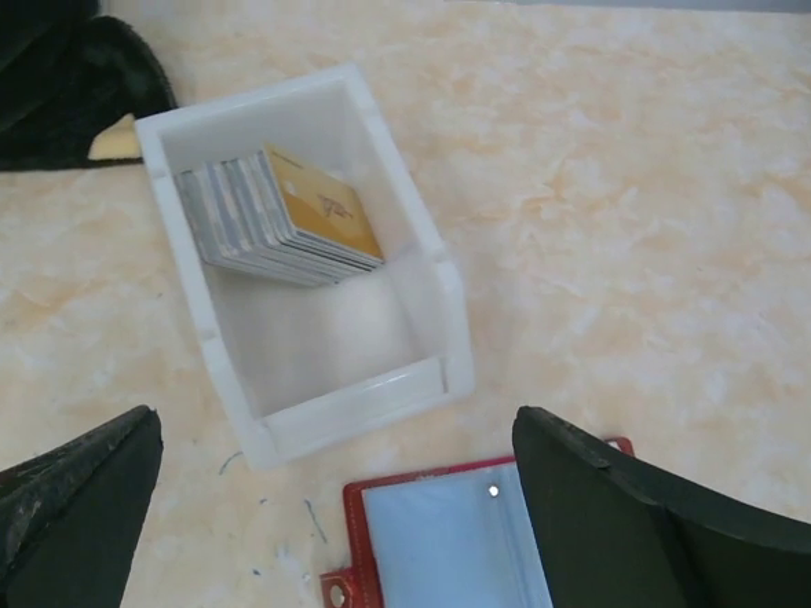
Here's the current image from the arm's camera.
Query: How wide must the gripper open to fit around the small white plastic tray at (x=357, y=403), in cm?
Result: about 12.0 centimetres
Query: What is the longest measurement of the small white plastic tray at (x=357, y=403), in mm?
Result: about 183 millimetres
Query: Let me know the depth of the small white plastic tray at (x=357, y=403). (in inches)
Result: about 11.5 inches
